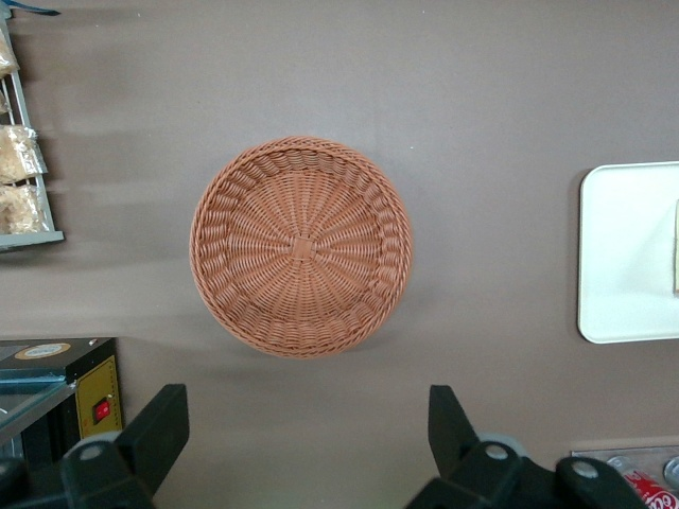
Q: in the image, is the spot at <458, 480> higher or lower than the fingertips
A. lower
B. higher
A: A
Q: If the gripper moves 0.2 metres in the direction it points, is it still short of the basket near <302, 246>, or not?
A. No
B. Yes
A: B
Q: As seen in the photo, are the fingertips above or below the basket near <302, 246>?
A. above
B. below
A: B
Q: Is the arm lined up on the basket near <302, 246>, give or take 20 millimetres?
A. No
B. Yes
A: A
